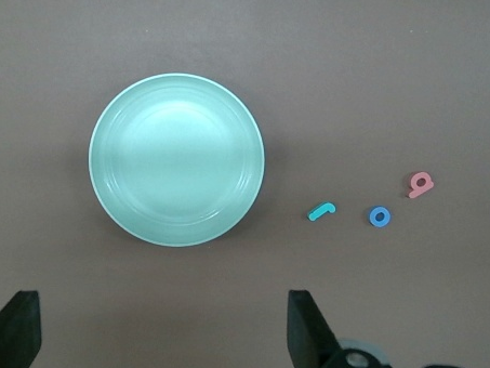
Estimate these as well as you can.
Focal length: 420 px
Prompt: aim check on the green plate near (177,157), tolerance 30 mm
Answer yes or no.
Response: yes

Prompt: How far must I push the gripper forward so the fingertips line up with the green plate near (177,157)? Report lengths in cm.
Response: 33.3

